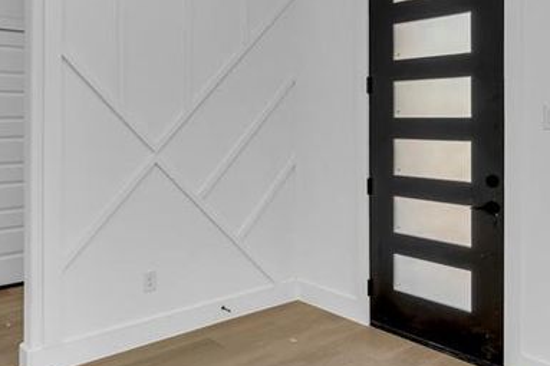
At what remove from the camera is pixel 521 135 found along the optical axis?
9.76 ft

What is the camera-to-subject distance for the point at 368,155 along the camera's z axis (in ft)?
12.8

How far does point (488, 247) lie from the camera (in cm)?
318

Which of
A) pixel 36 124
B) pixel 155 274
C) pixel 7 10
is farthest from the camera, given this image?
pixel 7 10

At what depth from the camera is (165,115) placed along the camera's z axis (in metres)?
3.67

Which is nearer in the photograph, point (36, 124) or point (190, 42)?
point (36, 124)

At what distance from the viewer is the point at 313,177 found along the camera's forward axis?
4.29m

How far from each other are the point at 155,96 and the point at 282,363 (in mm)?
1764

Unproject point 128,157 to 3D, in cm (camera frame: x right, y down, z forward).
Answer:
(-89, -17, 352)

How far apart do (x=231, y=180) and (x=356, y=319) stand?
4.19 feet

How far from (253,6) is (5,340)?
272 centimetres

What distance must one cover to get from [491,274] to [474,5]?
4.92 feet

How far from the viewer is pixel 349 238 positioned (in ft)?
13.3

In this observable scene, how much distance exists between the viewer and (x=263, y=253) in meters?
4.26

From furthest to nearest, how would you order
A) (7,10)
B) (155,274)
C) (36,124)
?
(7,10) → (155,274) → (36,124)

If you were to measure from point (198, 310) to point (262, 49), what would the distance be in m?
1.86

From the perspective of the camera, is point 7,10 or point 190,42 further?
point 7,10

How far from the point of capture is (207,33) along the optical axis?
382cm

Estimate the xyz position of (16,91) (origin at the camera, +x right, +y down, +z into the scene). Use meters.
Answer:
(-2.14, -0.78, 4.78)

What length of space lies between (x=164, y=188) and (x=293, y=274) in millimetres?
1320

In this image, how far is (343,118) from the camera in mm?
4021

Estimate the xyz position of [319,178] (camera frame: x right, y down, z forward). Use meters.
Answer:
(0.33, -0.05, 4.25)

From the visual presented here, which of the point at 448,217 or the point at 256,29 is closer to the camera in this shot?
the point at 448,217
